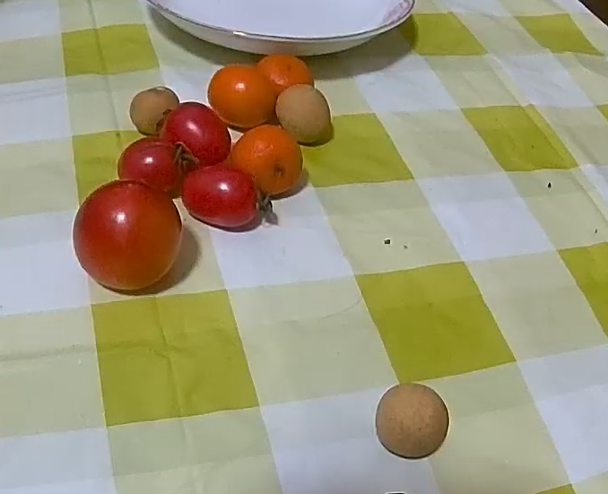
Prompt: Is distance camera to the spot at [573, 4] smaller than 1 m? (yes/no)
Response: yes

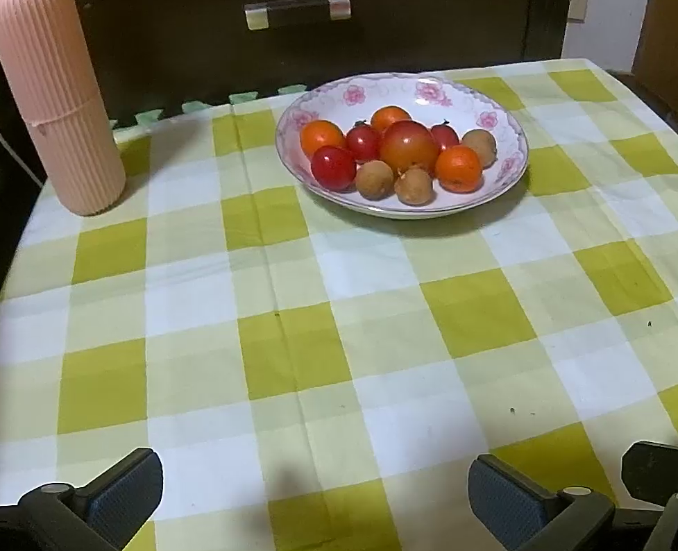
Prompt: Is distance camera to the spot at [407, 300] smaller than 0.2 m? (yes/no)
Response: no

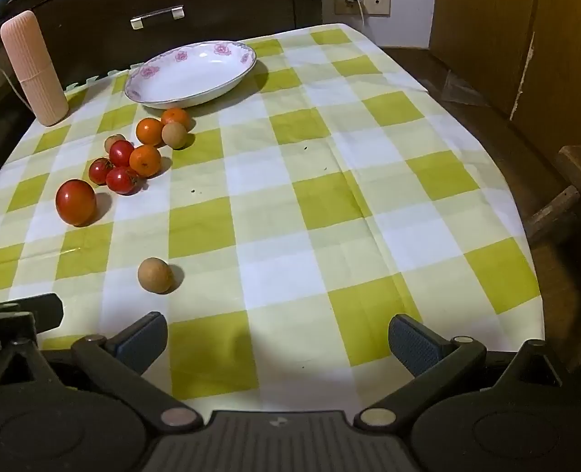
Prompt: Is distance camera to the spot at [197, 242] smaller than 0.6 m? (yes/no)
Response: yes

